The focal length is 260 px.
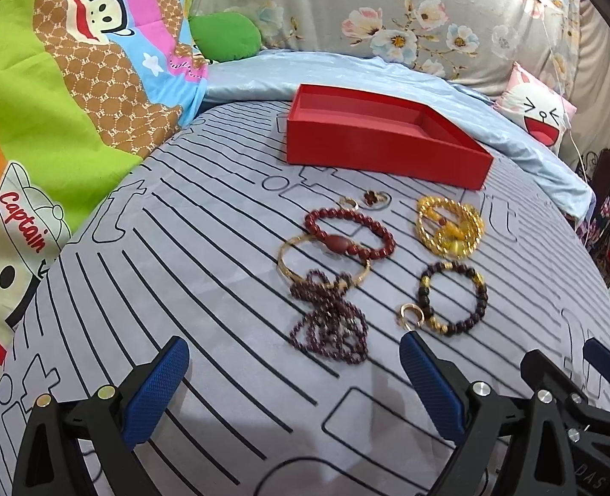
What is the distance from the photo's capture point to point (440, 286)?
169mm

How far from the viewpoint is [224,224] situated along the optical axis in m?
0.196

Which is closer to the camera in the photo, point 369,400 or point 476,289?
point 369,400

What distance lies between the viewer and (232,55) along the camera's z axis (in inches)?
31.46

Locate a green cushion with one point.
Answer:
[225,35]

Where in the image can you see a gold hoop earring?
(409, 317)

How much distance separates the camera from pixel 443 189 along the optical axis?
0.862 feet

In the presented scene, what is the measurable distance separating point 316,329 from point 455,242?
140mm

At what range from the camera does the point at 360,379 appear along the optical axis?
4.78 inches

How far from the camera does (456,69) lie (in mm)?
899

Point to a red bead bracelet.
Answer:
(349, 235)

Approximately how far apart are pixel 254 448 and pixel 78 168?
33.9cm

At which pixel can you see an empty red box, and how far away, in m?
(381, 134), 0.235 m

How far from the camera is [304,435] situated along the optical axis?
0.100m

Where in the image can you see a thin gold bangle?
(291, 259)

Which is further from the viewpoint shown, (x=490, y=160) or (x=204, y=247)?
(x=490, y=160)

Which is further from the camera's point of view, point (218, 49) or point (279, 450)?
point (218, 49)

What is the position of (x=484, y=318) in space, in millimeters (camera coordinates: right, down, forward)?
(128, 48, 150)

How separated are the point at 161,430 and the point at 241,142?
30.9cm

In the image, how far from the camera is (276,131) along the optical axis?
340 mm

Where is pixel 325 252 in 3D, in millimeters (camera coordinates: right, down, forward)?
(14, 3, 184)

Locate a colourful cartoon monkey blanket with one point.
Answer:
(36, 131)
